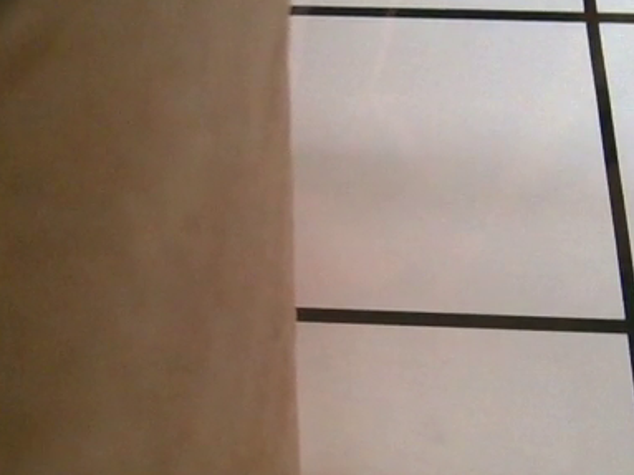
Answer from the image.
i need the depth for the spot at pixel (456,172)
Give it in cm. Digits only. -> 19.2
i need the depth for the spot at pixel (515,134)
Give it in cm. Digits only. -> 19.8
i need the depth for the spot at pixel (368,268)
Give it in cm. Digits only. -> 17.9
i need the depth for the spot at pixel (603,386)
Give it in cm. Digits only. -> 16.9
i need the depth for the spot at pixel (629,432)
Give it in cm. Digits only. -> 16.4
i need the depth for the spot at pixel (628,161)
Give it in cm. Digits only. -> 19.6
